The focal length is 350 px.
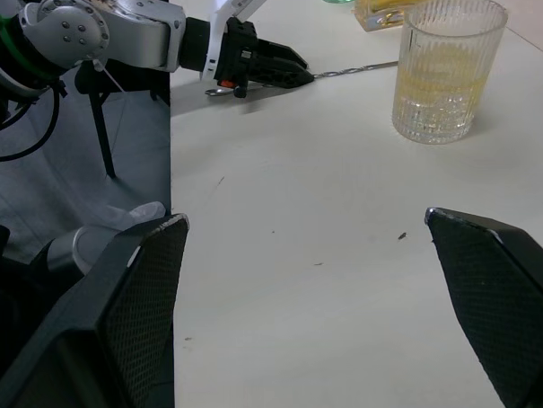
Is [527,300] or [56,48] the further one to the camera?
[56,48]

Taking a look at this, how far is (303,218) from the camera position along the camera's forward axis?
0.27 meters

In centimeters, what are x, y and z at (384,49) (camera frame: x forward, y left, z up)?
(40.0, -13.2, 17.9)

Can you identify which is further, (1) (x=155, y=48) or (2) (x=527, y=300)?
(1) (x=155, y=48)

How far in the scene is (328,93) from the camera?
0.36 meters

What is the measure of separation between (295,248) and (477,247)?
0.18m

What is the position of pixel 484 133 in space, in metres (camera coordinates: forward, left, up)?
(0.294, -0.183, 0.060)

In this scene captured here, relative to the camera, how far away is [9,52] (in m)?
0.29

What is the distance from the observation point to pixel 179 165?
1.058 feet

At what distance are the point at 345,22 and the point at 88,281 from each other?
48.7 centimetres

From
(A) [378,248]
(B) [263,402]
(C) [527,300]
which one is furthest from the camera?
(A) [378,248]

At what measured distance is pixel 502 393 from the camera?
7.3 centimetres

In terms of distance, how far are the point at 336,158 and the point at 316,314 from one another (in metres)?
0.14

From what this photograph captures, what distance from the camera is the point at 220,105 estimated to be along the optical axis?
1.225 feet

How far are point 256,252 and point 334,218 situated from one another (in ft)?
0.21

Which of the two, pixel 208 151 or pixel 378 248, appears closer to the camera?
pixel 378 248

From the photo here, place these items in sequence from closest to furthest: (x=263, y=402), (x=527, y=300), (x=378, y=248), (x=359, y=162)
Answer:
1. (x=527, y=300)
2. (x=263, y=402)
3. (x=378, y=248)
4. (x=359, y=162)

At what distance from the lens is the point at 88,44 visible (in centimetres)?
30.0

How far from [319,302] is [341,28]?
0.37m

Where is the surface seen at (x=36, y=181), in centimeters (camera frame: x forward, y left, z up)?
(73.0, 49.3, 4.8)

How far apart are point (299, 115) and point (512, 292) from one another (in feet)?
0.97

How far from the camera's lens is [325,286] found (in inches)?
9.03

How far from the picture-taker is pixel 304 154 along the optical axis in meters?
0.31
